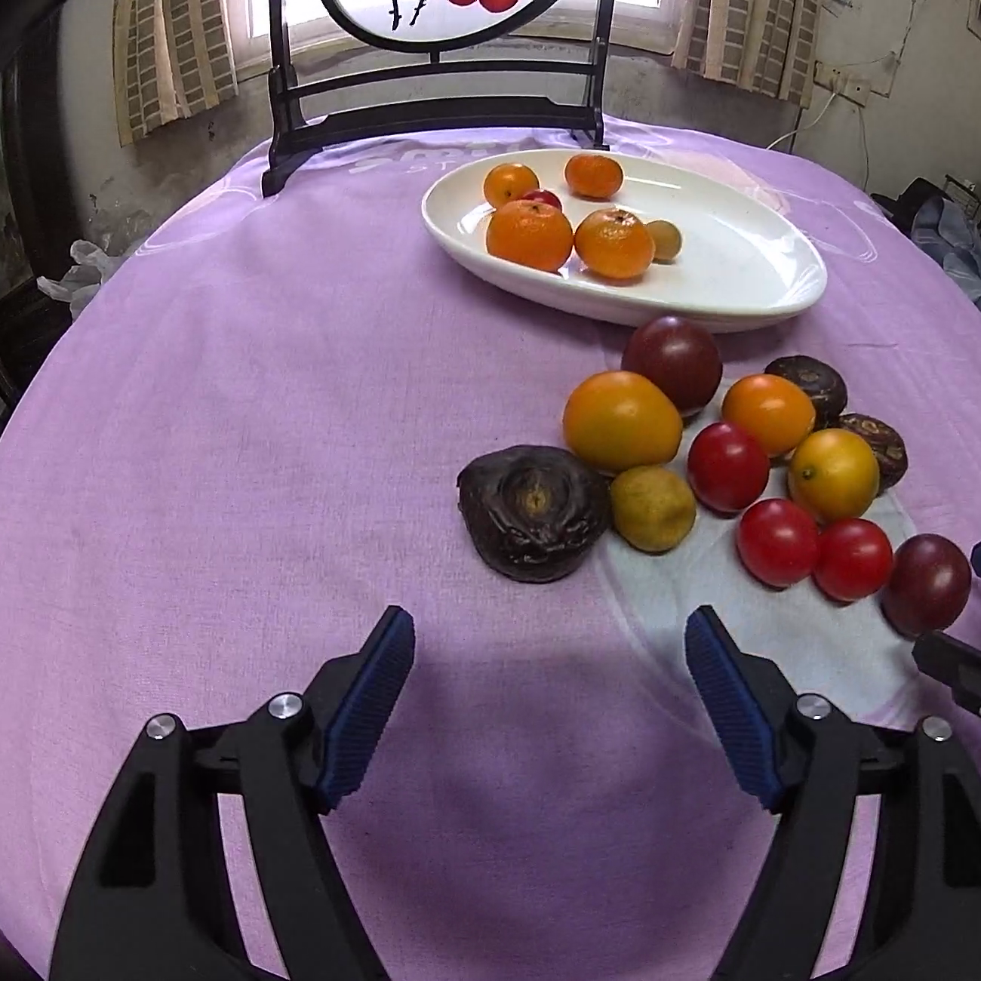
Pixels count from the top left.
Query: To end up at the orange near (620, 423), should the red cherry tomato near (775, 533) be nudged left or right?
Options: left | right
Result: left
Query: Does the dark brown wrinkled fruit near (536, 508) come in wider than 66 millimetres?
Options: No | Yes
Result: No
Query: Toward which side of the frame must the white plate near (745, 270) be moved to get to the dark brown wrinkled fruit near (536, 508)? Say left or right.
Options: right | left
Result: left
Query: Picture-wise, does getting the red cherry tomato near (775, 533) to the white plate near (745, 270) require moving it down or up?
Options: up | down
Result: up
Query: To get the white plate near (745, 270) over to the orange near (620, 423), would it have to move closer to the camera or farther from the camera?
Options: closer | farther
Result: closer
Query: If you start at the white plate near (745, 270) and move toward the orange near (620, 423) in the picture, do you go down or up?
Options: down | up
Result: down
